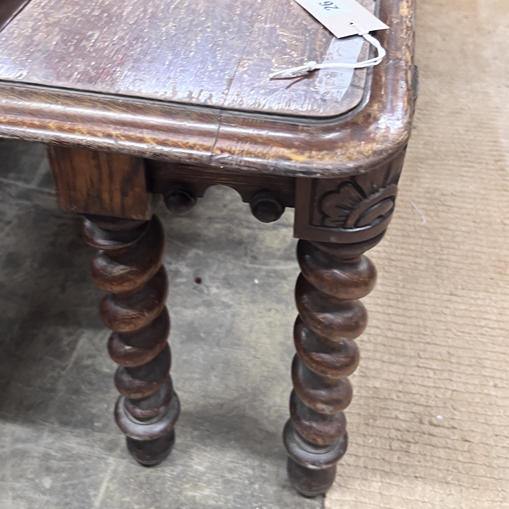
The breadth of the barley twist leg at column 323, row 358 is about 5.6 cm.
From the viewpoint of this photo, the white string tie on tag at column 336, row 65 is 73.7 cm away.
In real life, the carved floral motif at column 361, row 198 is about 7.4 cm long.
